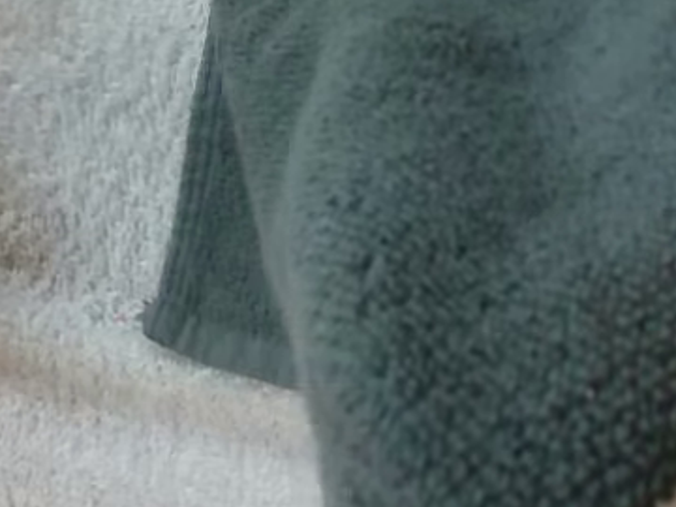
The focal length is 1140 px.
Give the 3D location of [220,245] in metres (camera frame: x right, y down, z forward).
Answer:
(-0.033, -0.002, 0.325)

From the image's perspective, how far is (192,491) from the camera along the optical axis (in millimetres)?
316

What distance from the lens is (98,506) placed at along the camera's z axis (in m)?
0.33

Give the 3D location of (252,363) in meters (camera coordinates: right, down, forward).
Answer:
(-0.023, 0.030, 0.314)

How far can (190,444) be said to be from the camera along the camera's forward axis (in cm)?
31.8

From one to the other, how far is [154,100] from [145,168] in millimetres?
20

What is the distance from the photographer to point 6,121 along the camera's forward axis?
355mm

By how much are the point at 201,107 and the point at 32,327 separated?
0.269 ft

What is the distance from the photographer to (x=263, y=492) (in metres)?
0.31

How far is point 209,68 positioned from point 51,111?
52 mm

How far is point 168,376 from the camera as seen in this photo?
1.061 feet

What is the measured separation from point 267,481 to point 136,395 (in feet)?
0.16

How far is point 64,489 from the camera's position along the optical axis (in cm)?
33.2

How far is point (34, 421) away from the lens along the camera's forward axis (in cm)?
33.9
